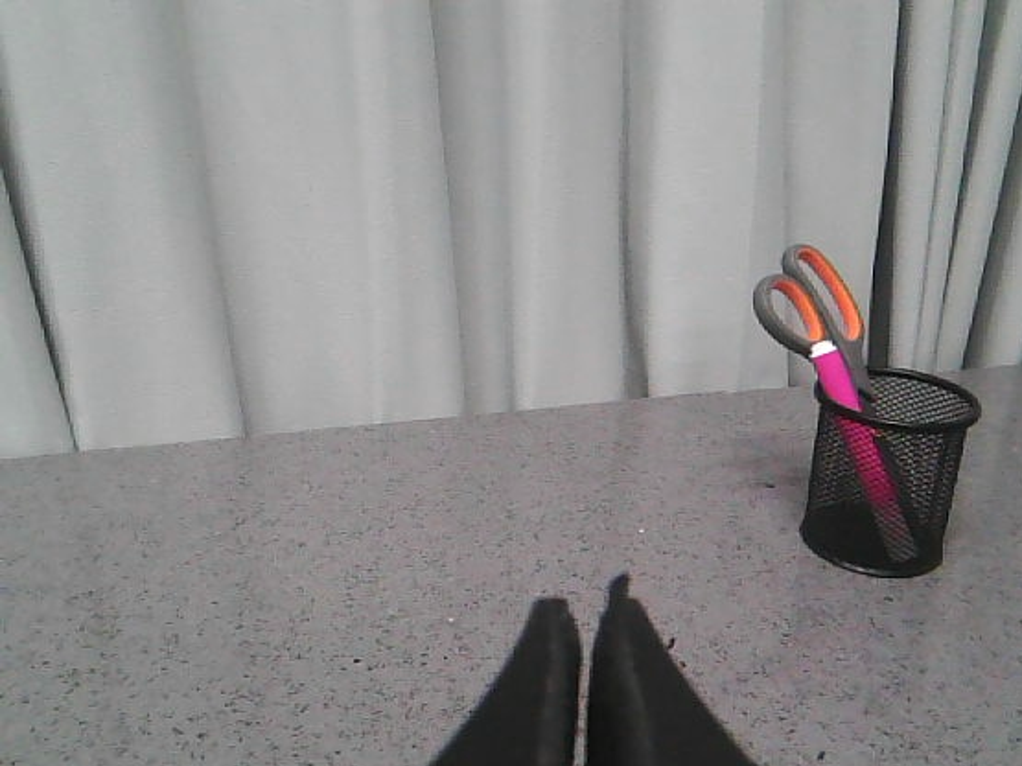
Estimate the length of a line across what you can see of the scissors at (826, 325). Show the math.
Physical size: about 4.2 cm
Opposite edges: (799, 352), (853, 299)
Size in pixels = sqrt((853 - 799)^2 + (352 - 299)^2) = 76 px
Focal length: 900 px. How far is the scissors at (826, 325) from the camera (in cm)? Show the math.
Depth = focal length * physical size / size in pixels = 900 * 4.2 / 76 = 49.7 cm
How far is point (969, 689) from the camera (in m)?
0.43
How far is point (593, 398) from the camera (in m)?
0.74
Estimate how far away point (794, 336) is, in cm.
51.4
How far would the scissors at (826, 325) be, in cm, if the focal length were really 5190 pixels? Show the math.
Depth = focal length * physical size / size in pixels = 5190 * 4.2 / 76 = 286.8 cm
